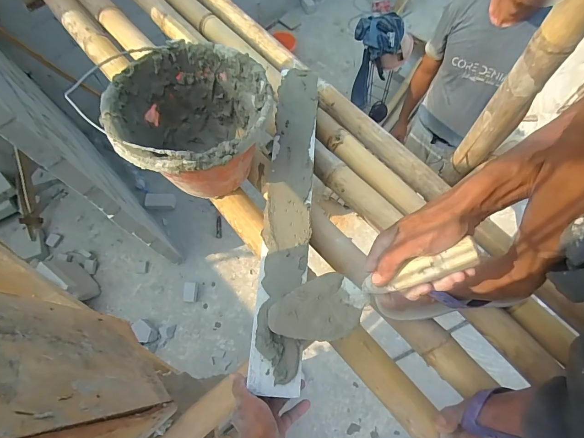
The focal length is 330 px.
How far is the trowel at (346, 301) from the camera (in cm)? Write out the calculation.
Opposite edges: (274, 333), (474, 242)
Physical span ≈ 27.0 cm
Apparent span = √((474 − 274)² + (333 − 242)²) = 220 px
Depth = focal length × physical span / apparent span = 330 × 27.0 / 220 = 40.5 cm
